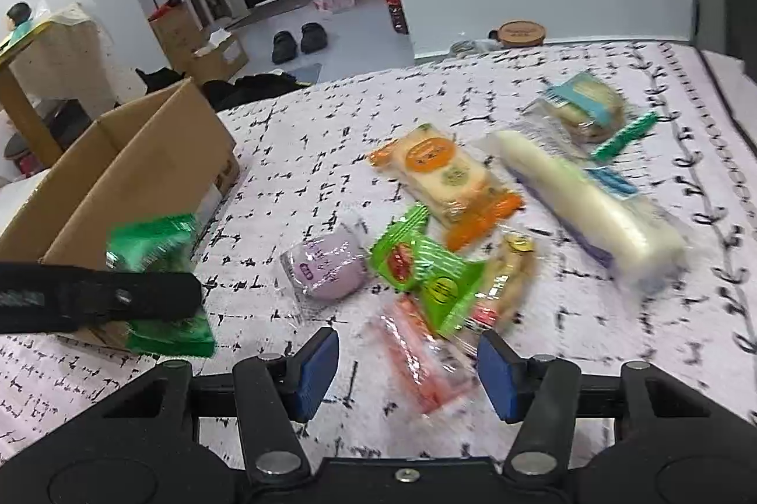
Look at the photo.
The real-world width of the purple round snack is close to 4.4 cm.
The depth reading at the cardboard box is 24.1 cm.
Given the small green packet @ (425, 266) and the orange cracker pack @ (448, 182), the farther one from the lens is the orange cracker pack.
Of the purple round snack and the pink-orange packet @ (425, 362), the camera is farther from the purple round snack.
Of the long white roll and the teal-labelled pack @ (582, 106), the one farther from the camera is the teal-labelled pack.
